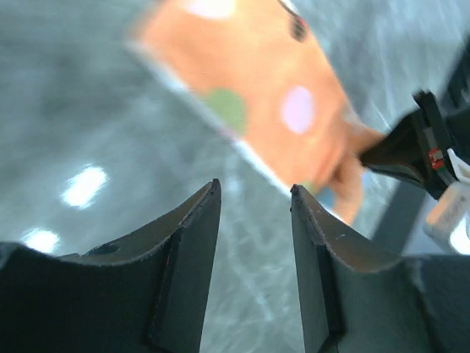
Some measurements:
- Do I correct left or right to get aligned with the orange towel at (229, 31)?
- left
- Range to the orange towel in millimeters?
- 252 mm
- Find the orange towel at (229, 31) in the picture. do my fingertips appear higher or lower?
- lower
